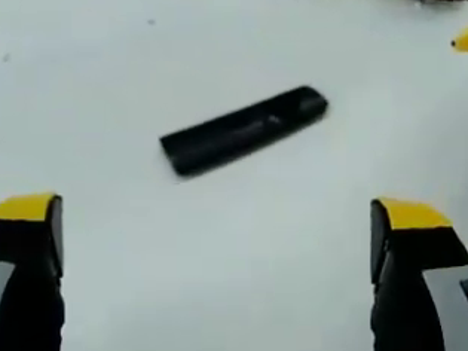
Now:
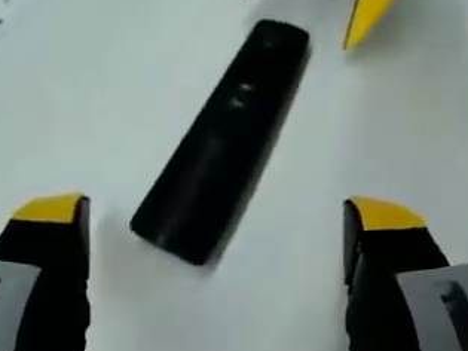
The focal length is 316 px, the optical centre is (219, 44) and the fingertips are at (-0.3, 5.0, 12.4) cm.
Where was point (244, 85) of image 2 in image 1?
[274, 117]
